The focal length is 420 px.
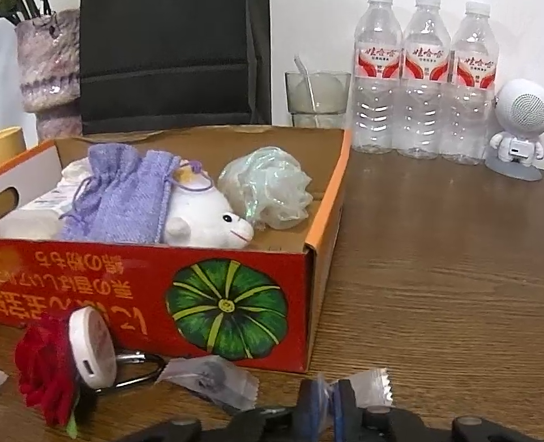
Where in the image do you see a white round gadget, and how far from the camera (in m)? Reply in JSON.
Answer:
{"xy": [95, 346], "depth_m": 0.179}

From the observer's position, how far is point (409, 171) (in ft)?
1.601

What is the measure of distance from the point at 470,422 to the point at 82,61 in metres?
0.608

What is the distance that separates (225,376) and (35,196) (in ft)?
1.111

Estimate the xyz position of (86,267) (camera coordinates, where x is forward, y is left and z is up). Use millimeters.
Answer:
(196, 93, -20)

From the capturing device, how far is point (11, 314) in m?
0.234

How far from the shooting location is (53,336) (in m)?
0.170

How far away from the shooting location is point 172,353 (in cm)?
21.2

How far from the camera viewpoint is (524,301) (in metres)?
0.244

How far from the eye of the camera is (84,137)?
0.425 metres

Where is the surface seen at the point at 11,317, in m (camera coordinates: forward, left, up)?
(0.236, 0.176, -0.055)

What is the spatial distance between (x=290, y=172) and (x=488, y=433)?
0.275 metres

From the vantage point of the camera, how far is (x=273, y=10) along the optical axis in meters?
0.553

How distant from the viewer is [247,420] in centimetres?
8.7

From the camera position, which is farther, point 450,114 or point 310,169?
point 450,114

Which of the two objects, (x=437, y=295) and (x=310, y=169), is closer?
(x=437, y=295)

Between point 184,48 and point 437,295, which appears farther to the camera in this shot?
point 184,48

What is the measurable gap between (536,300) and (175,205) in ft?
0.837
